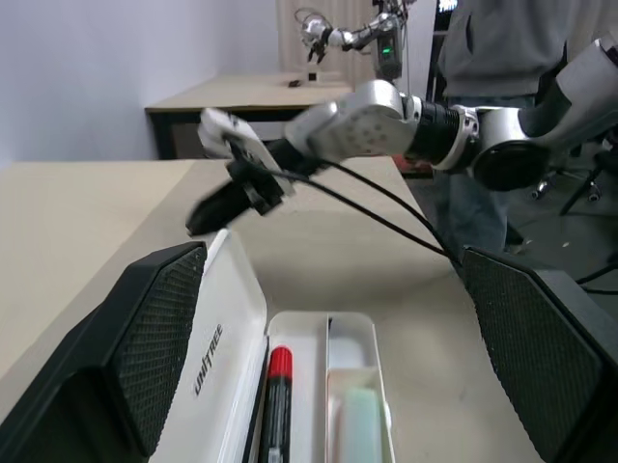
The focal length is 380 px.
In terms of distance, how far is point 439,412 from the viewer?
24.3 centimetres

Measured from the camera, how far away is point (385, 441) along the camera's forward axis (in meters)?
0.217

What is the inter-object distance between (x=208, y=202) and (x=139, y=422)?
1.005 feet

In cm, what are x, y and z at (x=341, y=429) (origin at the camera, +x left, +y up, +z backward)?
(-2.0, -12.0, -22.7)

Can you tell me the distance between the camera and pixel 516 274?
78 mm

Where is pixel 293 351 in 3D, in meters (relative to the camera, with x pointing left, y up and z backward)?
(0.012, -0.093, -0.293)

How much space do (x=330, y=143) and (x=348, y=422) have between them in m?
0.235

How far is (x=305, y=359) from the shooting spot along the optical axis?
11.22 inches

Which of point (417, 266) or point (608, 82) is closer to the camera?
point (608, 82)

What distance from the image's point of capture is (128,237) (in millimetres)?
478

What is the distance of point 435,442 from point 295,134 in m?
0.273

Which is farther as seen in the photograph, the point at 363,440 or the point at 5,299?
the point at 5,299

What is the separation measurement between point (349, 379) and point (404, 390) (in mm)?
39

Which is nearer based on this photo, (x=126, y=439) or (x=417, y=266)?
(x=126, y=439)

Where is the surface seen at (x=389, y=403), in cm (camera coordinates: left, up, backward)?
(-5.5, -11.6, -25.2)

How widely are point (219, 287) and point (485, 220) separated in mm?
1129

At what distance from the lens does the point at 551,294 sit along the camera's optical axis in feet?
0.224

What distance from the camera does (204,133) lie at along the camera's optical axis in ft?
1.067

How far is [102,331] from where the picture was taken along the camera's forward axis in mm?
60

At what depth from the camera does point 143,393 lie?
0.212ft

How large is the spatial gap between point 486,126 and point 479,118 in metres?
0.014

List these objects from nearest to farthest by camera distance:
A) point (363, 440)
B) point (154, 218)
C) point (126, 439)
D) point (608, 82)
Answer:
point (126, 439)
point (363, 440)
point (608, 82)
point (154, 218)

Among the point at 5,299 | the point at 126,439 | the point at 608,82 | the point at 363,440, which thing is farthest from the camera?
the point at 5,299
